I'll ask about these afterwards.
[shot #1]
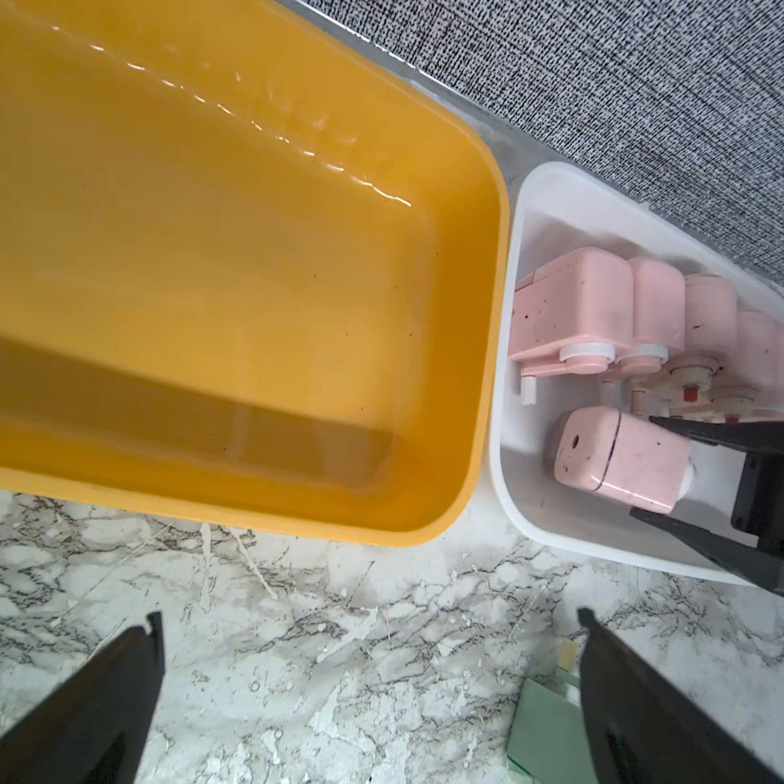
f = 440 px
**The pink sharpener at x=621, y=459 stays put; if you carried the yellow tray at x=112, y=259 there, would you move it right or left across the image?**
right

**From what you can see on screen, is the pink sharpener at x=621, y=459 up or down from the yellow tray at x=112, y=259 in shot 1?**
down

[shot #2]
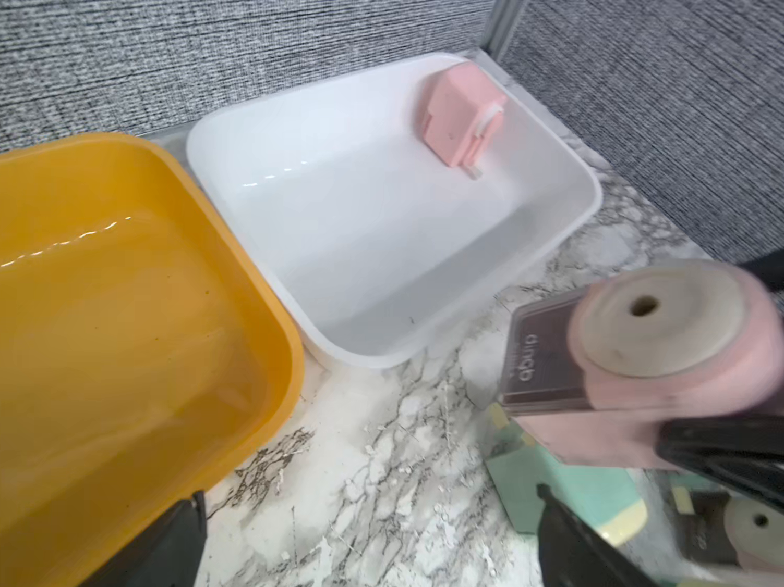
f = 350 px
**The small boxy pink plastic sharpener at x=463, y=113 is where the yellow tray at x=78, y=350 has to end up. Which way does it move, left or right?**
right

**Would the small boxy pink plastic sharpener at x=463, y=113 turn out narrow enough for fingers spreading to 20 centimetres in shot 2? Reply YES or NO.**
YES

